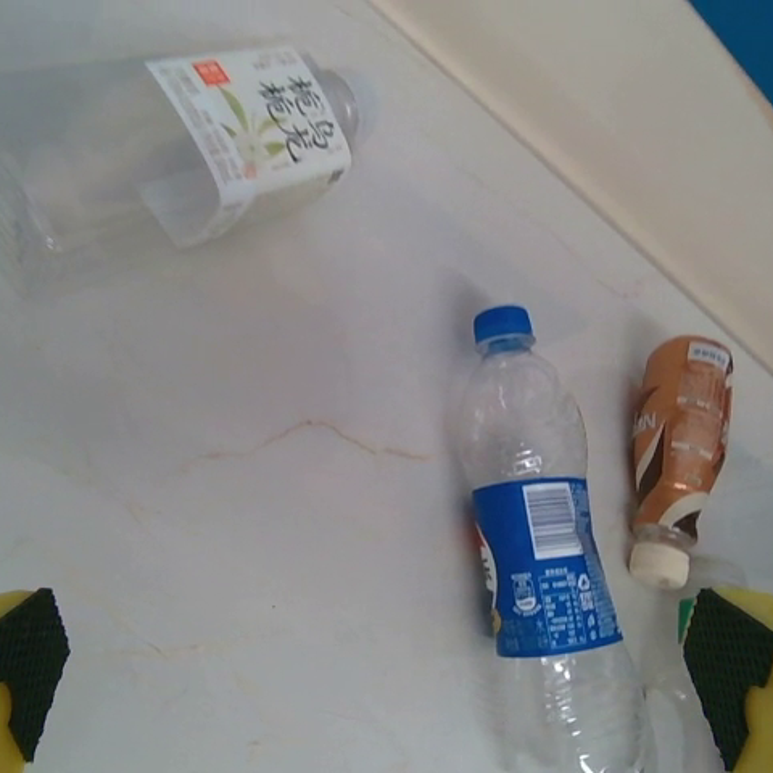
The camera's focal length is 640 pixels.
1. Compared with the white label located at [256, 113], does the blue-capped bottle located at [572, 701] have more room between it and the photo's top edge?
Yes.
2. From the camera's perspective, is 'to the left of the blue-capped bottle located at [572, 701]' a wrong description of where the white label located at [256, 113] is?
No.
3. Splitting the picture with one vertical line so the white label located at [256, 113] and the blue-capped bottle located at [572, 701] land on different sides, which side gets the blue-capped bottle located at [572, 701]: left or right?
Right.
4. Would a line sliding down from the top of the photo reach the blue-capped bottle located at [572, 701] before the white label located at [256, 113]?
No.
